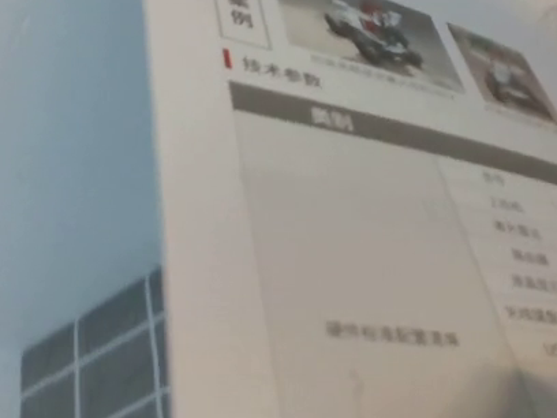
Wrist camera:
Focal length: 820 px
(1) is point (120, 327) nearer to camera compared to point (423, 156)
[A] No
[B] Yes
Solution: A
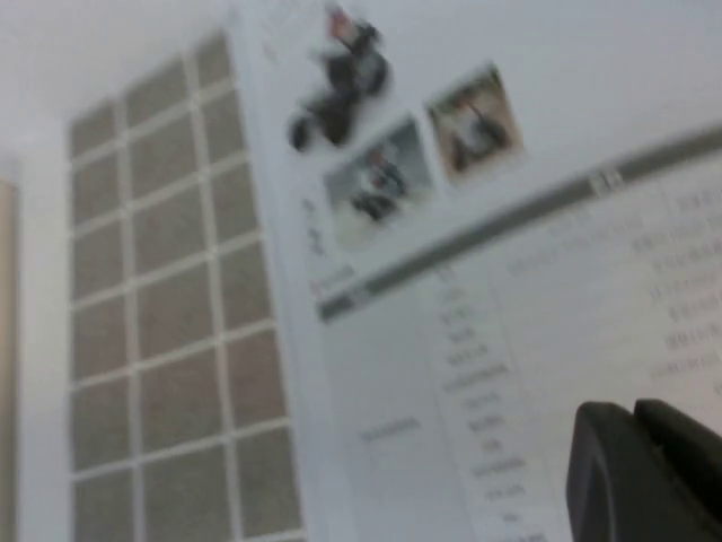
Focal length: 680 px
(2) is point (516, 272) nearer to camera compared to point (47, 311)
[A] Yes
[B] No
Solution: A
